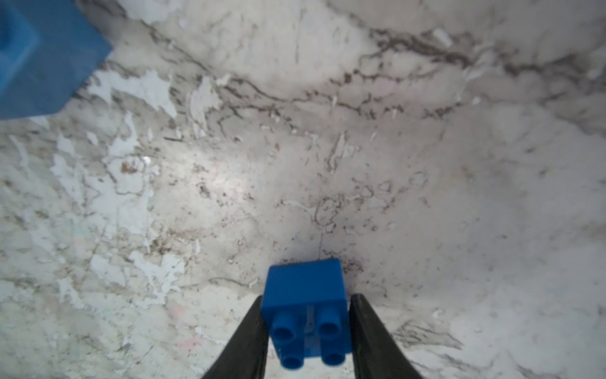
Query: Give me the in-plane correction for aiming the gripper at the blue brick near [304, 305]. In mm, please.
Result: left 1 millimetre, up 17 millimetres
